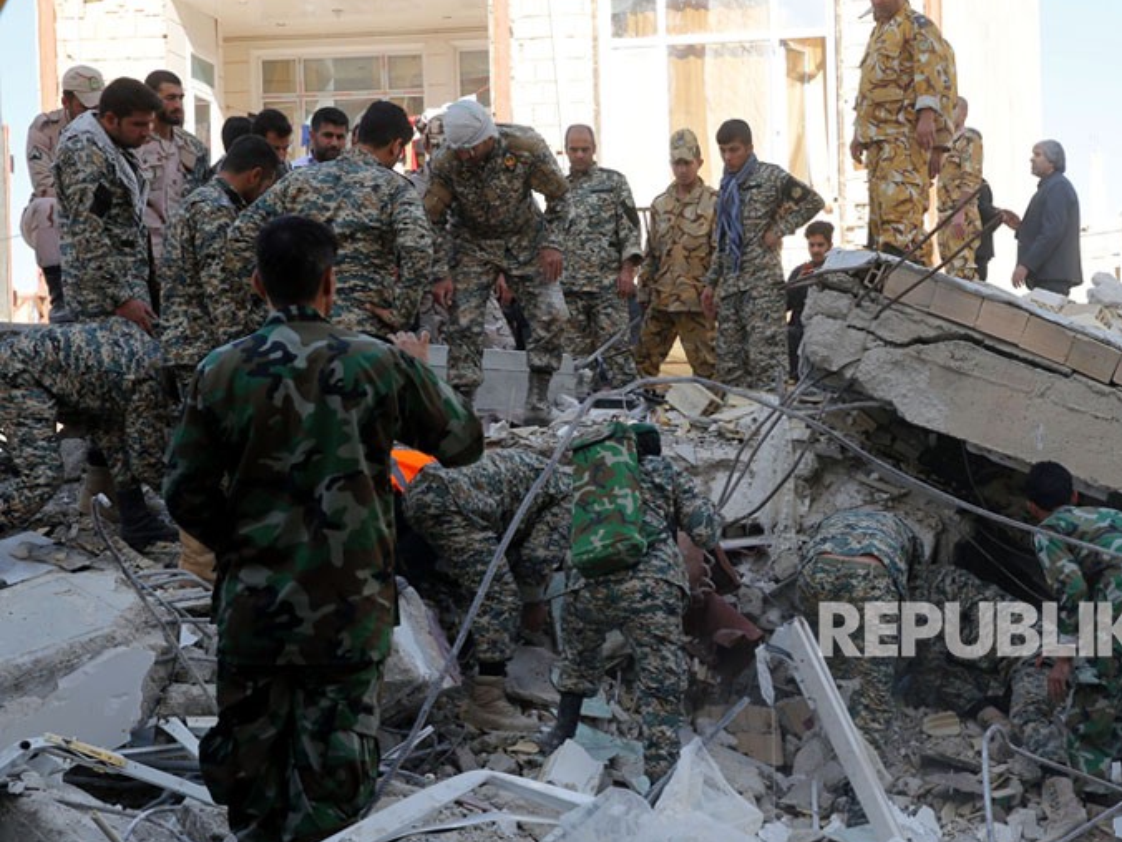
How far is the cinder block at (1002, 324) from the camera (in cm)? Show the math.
Opposite edges: (979, 313), (1025, 328)
Real size ≈ 23.6 cm
Size in pixels = √((1025 - 979)² + (328 - 313)²) = 48 px
Focal length ≈ 1570 px
Distance from the camera = focal length · real size / size in pixels = 1570 · 23.6 / 48 = 771.9 cm
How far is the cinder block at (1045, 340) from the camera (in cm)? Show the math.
Opposite edges: (1023, 330), (1070, 349)
Real size ≈ 24.8 cm
Size in pixels = √((1070 - 1023)² + (349 - 330)²) = 51 px
Distance from the camera = focal length · real size / size in pixels = 1570 · 24.8 / 51 = 763.5 cm
